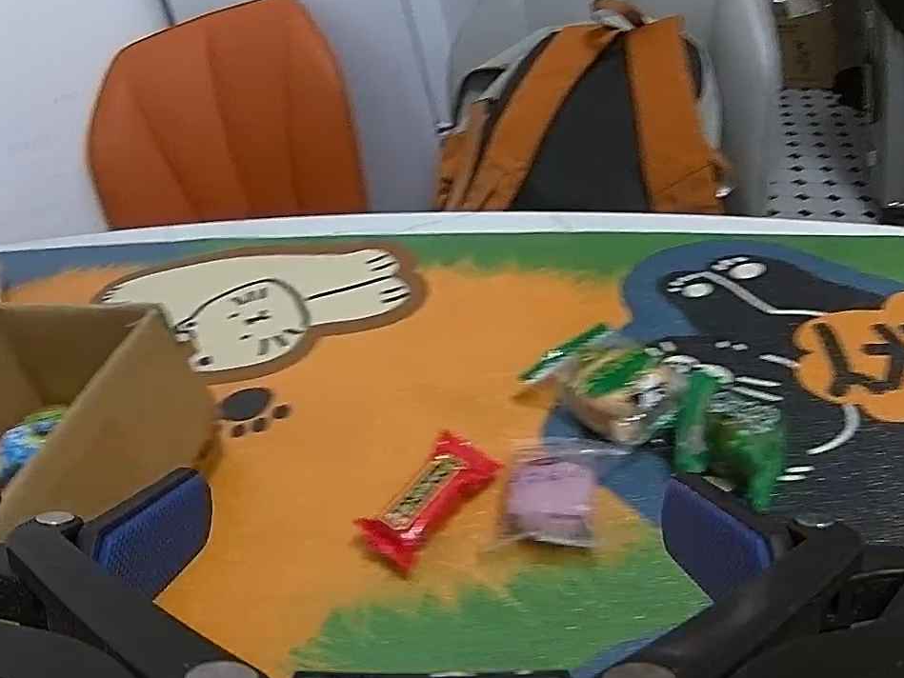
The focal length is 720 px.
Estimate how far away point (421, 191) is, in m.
1.274
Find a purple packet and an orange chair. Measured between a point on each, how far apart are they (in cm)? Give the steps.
Purple packet: at (551, 499), depth ≈ 28.3 cm
Orange chair: at (222, 116), depth ≈ 115.5 cm
Gap in the image plane ≈ 57.1 cm
Depth gap = 115.5 - 28.3 = 87.2 cm
Straight-line distance = √(gap in the image plane² + depth gap²) = √(57.1² + 87.2²) = 104.2 cm
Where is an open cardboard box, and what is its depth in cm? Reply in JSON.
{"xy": [146, 402], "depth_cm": 32.2}
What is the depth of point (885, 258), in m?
0.390
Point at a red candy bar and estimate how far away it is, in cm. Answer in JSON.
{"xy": [429, 499], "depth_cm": 30.7}
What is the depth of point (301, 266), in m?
0.559
